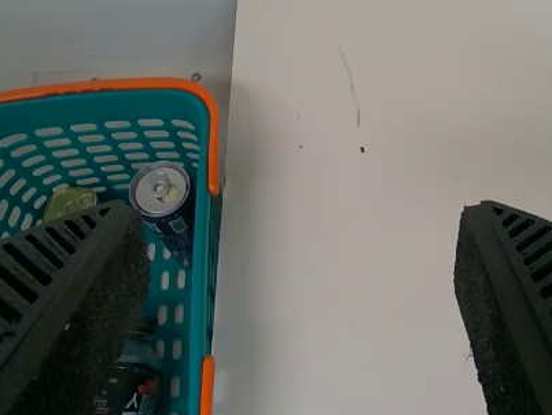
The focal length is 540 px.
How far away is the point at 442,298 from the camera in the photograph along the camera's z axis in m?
0.43

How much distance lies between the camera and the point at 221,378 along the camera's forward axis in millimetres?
433

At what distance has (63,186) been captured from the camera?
0.62 metres

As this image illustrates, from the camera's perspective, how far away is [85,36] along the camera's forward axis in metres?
0.69

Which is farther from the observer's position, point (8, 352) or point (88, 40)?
point (88, 40)

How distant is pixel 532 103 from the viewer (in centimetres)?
48.7

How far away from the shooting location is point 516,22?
525 mm

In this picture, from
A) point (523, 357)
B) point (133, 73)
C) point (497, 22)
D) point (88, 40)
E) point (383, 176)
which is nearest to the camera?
point (523, 357)

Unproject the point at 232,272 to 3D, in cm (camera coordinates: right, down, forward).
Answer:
(-3.5, 5.4, 46.4)

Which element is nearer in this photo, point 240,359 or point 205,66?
point 240,359

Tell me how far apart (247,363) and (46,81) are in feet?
1.71

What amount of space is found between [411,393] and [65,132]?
0.40 metres

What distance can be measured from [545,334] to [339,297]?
37.0 cm

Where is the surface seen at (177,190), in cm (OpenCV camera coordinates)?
(-8.5, -1.6, 48.6)

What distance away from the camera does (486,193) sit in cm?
45.9

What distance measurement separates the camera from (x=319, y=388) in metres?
0.42

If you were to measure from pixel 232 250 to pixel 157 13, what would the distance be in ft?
1.10
